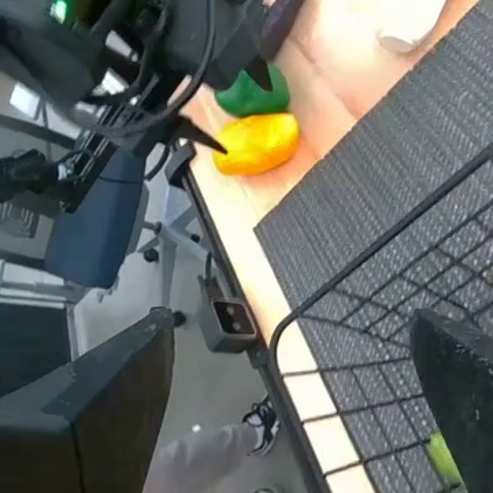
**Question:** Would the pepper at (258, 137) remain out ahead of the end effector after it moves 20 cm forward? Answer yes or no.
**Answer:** yes

